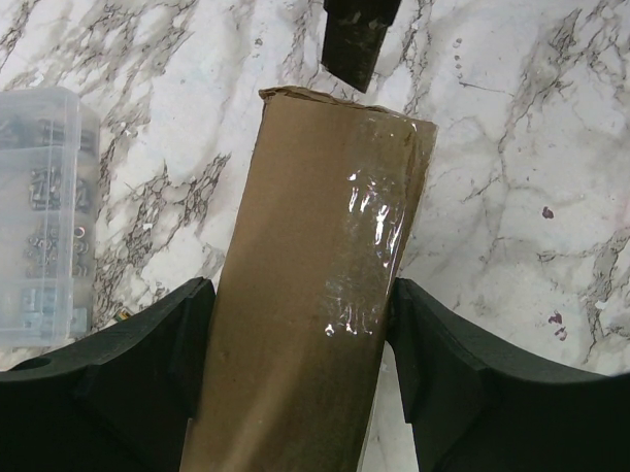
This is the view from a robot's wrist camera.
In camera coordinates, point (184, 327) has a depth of 111 mm.
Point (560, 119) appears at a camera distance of 312 mm.
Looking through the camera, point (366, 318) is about 133 mm away.
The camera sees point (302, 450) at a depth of 125 mm.
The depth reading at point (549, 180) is 307 mm.
